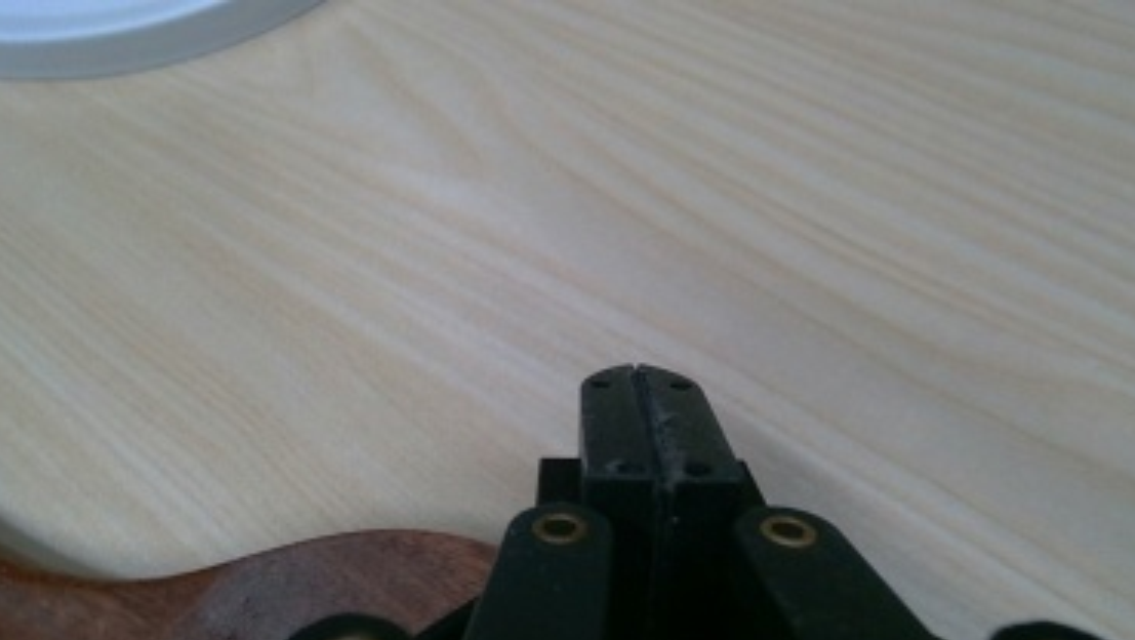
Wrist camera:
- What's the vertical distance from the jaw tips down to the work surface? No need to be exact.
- About 28 mm.
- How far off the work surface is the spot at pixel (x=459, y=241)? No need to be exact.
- About 0 mm.
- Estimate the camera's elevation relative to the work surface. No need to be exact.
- About 134 mm.
